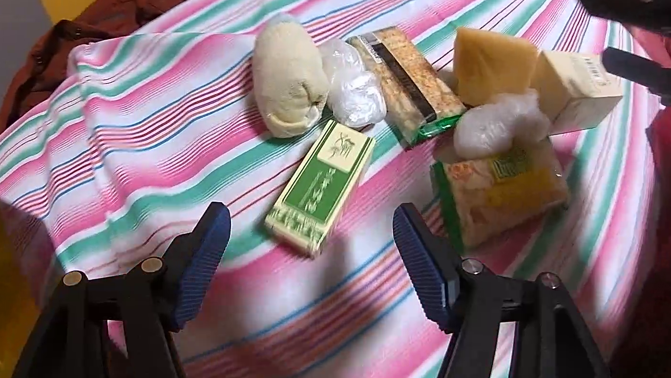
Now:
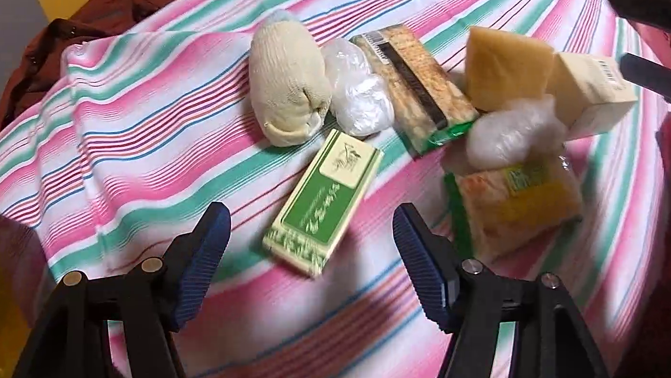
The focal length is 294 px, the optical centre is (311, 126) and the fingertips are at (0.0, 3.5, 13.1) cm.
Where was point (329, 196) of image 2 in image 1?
[326, 179]
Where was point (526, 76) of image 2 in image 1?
[511, 73]
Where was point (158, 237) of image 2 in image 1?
[167, 221]
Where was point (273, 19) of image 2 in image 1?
[275, 21]
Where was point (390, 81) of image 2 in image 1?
[382, 79]
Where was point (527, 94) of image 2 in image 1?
[512, 90]
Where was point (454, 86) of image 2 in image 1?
[443, 83]
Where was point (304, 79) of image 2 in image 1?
[304, 75]
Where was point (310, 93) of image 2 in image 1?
[309, 88]
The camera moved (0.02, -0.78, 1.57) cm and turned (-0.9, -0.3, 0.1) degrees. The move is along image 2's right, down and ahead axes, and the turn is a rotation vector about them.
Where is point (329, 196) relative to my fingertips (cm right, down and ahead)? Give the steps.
Match in image 1: (326, 179)
Lens distortion: small
With the camera's turn undone = (326, 179) rotated by (0.9, 0.3, -0.1) degrees = (328, 174)
Disparity in y = 174 - 196 = -22 px
Pixels from centre = 174 - 126 = 48 px
Depth = (focal length · move down - pixels from centre · move ahead) / disparity = (294 · (-0.78) - 48 · 1.57) / (-22) = (-229.32 - 75.36) / (-22) = -304.68 / (-22) = 13.8 cm
Right of the camera = (x - centre x) · depth / focal length = (329 - 311) · 13.8 / 294 = 0.8 cm
Down from the camera = (y - centre y) · depth / focal length = (196 - 126) · 13.8 / 294 = 3.3 cm
Offset = (right, down, depth) - fingertips = (0.8, 3.3, 13.8) - (0.0, 3.5, 13.1) = (0.8, -0.2, 0.7) cm
Between the fingers? maybe
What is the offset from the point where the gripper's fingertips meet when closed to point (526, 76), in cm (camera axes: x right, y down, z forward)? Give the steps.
Match in image 1: (511, 73)
Lens distortion: too large to triangulate
Estimated depth ≈ 15.3 cm
Right of the camera ≈ 14.2 cm
Down from the camera ≈ -3.3 cm
Offset = (right, down, depth) - fingertips = (14.2, -3.3, 15.3) - (0.0, 3.5, 13.1) = (14.2, -6.8, 2.2) cm
Between the fingers? no
